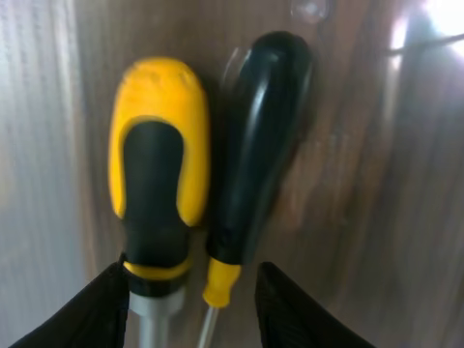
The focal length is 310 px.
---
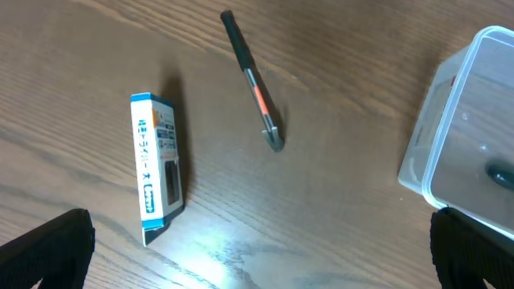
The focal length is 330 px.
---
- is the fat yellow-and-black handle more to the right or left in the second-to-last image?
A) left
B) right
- A)
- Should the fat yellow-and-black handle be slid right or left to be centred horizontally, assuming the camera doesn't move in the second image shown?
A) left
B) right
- A)
